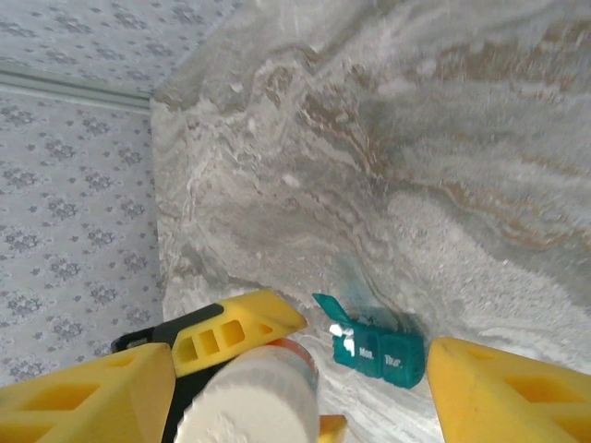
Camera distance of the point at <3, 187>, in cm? 63.5cm
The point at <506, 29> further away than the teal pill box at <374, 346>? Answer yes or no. No
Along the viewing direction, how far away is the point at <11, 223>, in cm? 63.8cm
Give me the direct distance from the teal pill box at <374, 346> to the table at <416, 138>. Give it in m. 0.178m
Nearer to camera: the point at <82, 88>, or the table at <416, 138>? The table at <416, 138>
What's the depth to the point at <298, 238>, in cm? 41.2cm
